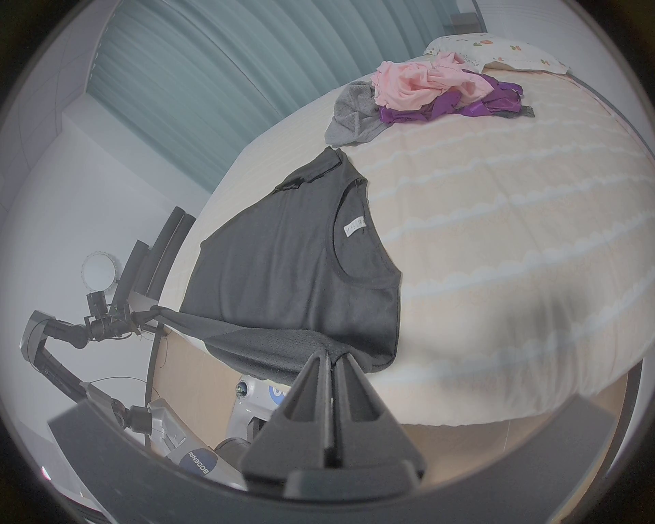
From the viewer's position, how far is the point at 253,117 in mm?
1294

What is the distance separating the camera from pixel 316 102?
33.22 inches

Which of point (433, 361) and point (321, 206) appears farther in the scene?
point (321, 206)

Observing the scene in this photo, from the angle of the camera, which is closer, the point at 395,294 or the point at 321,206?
the point at 395,294

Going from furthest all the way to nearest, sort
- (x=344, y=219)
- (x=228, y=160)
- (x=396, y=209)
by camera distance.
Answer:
(x=228, y=160)
(x=344, y=219)
(x=396, y=209)

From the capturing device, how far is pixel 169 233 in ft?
5.55

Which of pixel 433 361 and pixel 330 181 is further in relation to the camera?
pixel 330 181

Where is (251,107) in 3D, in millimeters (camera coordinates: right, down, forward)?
(-685, -1400, 1209)

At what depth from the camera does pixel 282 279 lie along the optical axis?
0.864ft

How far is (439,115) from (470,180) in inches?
8.28

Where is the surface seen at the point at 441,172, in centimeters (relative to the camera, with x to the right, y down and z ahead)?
(16.1, -12.7, 20.7)

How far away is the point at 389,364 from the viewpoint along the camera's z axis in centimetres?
14.4

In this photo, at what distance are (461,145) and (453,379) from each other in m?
0.32

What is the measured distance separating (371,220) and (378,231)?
0.069 feet

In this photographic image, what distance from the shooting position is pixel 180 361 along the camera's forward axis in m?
1.22

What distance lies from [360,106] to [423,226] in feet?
1.06

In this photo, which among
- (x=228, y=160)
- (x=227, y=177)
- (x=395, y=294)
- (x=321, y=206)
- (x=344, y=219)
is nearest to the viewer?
(x=395, y=294)

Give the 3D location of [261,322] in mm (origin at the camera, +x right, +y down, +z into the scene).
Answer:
(-99, 91, 249)

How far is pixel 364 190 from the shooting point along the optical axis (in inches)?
10.35

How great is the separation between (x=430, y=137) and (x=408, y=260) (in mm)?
248

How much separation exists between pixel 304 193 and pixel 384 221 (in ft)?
0.64

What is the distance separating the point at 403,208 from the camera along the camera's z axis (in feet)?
0.71

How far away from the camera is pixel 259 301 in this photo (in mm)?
272
